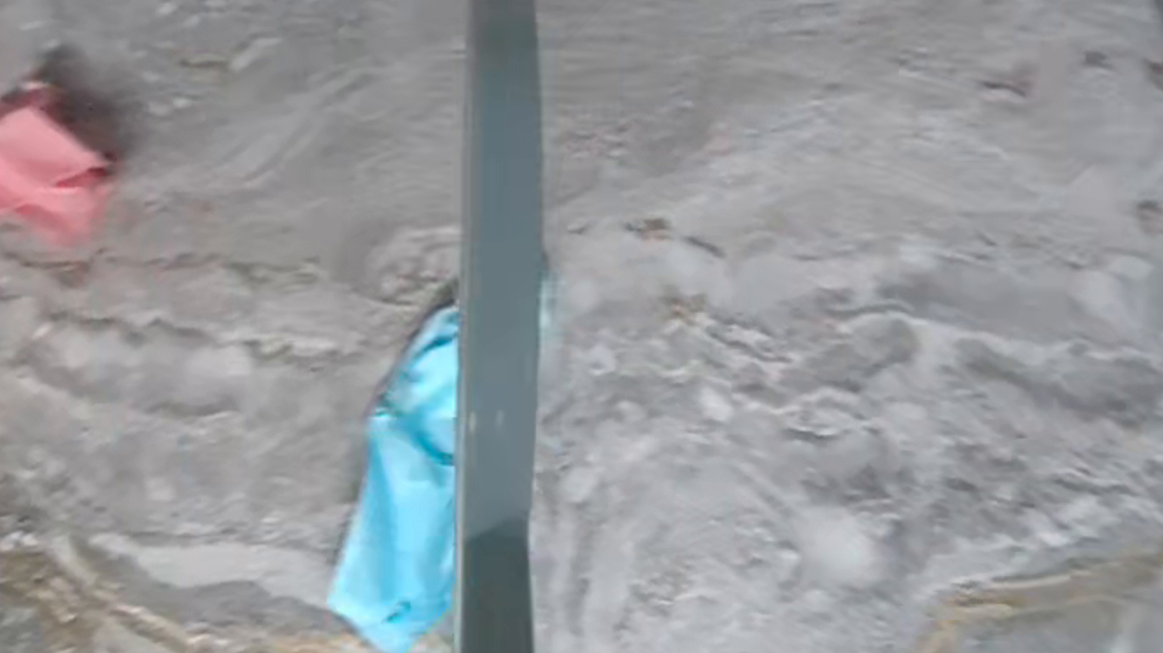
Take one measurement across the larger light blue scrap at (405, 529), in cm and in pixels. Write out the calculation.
Physical span ≈ 8.3 cm
Edge pixels: (379, 650), (455, 307)
Span in pixels = √((455 − 379)² + (650 − 307)²) = 351 px
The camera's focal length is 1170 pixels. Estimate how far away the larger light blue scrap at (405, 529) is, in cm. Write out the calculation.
Distance from the camera = focal length × physical span ÷ span in pixels = 1170 × 8.3 ÷ 351 = 27.7 cm
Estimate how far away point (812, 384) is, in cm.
30.2
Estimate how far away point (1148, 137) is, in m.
0.297
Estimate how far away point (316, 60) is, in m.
0.301
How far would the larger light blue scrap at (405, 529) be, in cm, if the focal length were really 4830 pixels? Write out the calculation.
Distance from the camera = focal length × physical span ÷ span in pixels = 4830 × 8.3 ÷ 351 = 114.2 cm
